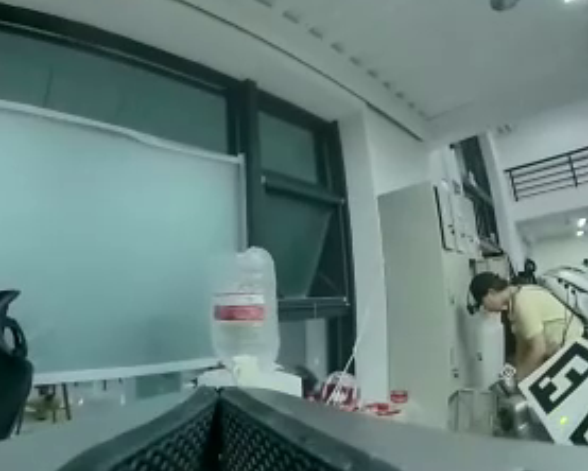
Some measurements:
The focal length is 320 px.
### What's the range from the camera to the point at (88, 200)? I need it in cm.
126.2 centimetres

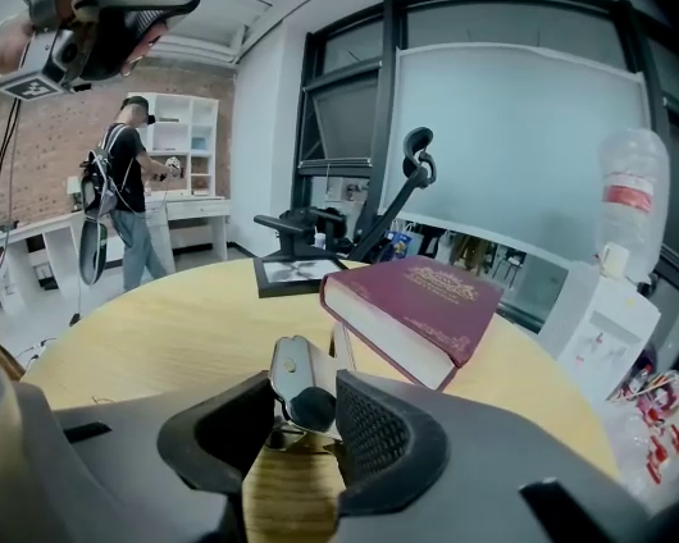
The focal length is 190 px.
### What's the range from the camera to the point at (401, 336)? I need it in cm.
15.2 centimetres

